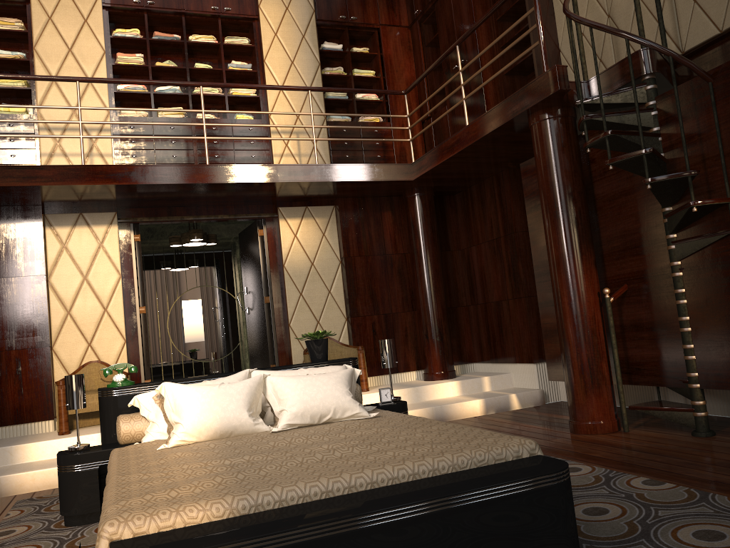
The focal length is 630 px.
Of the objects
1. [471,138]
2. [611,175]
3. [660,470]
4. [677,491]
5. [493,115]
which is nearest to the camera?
[677,491]

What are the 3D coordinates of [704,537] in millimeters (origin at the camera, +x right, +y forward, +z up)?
(1150, 2140, -892)

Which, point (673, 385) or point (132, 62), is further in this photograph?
point (132, 62)

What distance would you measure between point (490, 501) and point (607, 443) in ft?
7.42

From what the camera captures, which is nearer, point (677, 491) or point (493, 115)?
point (677, 491)

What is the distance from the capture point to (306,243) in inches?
250

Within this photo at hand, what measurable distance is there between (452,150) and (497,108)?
0.72 meters

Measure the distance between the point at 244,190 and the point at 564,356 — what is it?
313 centimetres

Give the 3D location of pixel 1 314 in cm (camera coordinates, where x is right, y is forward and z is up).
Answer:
(-301, 524, -33)

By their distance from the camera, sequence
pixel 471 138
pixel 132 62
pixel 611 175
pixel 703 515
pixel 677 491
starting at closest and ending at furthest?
pixel 703 515, pixel 677 491, pixel 611 175, pixel 471 138, pixel 132 62

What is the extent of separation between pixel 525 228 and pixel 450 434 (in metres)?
3.77

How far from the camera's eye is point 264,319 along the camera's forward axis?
631 cm

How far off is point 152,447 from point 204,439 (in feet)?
0.96

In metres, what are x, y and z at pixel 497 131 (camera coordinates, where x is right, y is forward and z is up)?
(0.99, 4.75, 1.07)

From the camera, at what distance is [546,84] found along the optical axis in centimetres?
411

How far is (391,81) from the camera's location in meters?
6.98

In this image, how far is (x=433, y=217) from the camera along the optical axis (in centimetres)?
638

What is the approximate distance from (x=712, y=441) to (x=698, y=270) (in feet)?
3.18

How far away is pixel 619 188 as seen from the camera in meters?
4.23

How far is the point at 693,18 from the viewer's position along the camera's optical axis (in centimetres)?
425

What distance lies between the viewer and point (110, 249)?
18.7 ft

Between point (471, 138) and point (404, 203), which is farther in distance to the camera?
point (404, 203)

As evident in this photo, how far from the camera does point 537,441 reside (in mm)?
4100
